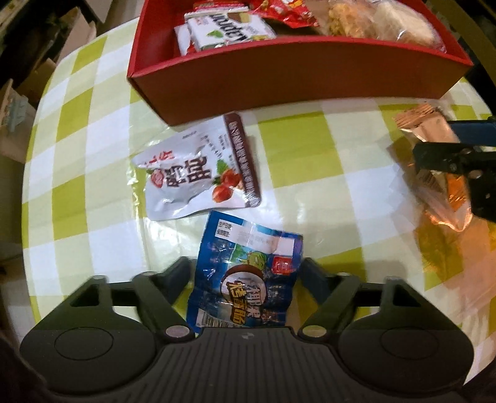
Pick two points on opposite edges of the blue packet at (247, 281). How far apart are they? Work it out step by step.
Real size: about 6.5 cm
Edge pixels: (196, 269), (292, 292)
Size in the image = sqrt((292 - 196)^2 + (292 - 269)^2) = 99 px
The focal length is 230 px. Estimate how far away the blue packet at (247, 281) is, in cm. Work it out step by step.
Distance from the camera = focal length * real size / size in the image = 230 * 6.5 / 99 = 15.1 cm
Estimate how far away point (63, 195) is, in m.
0.18
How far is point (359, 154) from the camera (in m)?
0.16
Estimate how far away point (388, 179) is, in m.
0.16
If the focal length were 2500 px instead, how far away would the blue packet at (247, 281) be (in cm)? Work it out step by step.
Distance from the camera = focal length * real size / size in the image = 2500 * 6.5 / 99 = 164.1 cm
